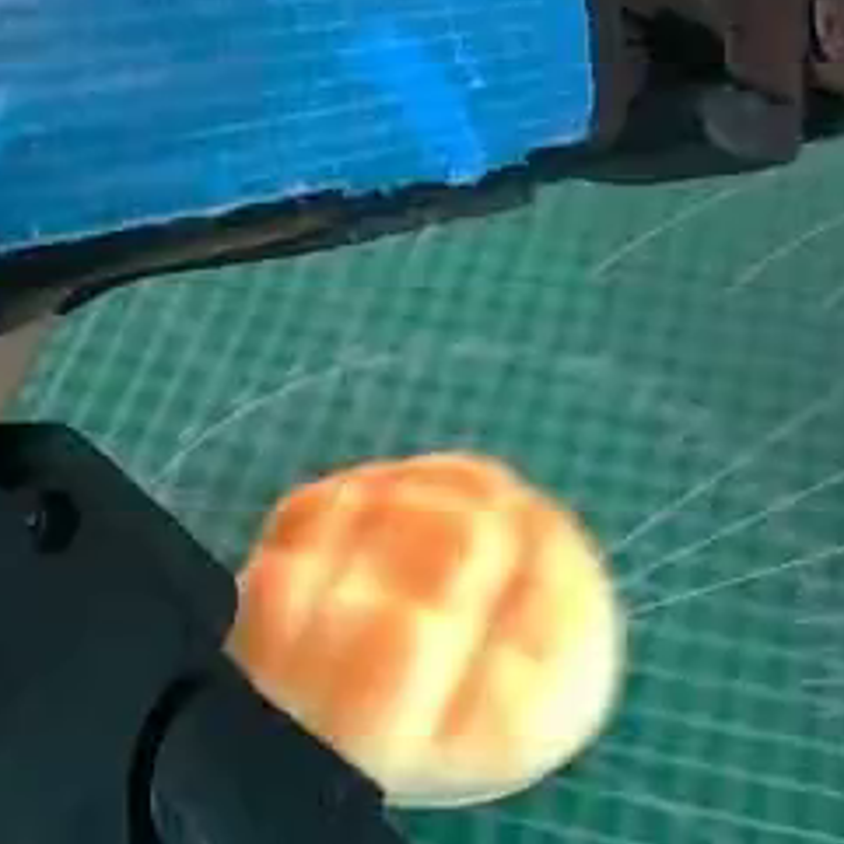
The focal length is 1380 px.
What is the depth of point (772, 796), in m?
0.284
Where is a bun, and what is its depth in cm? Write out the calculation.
Location: (432, 628)
Endpoints: (291, 495), (586, 748)
Apparent span = sqrt((586 - 291)**2 + (748 - 495)**2) = 389 px
Actual span ~ 7.8 cm
Distance = focal length * actual span / apparent span = 1380 * 7.8 / 389 = 27.7 cm
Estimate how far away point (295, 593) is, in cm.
26.6
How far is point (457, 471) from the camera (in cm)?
28.4
